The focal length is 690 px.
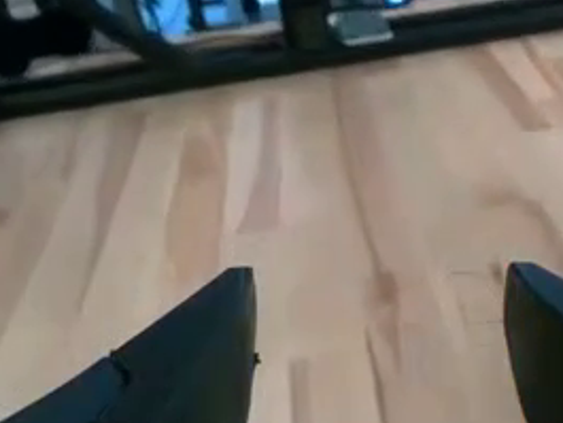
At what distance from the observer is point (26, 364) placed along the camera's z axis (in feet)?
1.37

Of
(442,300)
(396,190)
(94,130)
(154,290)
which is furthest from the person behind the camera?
(94,130)

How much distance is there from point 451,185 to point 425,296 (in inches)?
4.71

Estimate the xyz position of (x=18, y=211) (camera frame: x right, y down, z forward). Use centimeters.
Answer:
(-21.2, 0.0, 57.6)

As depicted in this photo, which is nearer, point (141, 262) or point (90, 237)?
point (141, 262)

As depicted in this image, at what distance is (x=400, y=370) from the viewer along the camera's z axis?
14.16 inches

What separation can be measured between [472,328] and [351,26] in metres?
0.45

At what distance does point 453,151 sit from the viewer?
1.752 feet

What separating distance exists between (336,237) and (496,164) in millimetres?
139

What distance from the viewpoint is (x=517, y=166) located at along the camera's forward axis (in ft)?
1.64

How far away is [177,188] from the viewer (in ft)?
1.85

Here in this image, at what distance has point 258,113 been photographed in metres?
0.66

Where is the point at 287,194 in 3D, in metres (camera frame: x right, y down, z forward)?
(0.006, -0.013, 0.525)

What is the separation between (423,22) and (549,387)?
0.70m

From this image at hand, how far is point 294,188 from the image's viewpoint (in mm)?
533

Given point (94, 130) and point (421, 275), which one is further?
point (94, 130)

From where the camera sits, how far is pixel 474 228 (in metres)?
0.45

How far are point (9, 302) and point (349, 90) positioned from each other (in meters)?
0.36

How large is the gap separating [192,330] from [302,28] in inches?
25.59

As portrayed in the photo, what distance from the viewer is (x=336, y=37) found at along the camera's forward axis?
0.72 meters

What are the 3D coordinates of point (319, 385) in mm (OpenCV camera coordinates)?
(20, 90, 362)

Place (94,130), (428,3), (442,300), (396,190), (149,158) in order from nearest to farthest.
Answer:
(442,300)
(396,190)
(149,158)
(94,130)
(428,3)

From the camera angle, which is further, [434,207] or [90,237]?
[90,237]
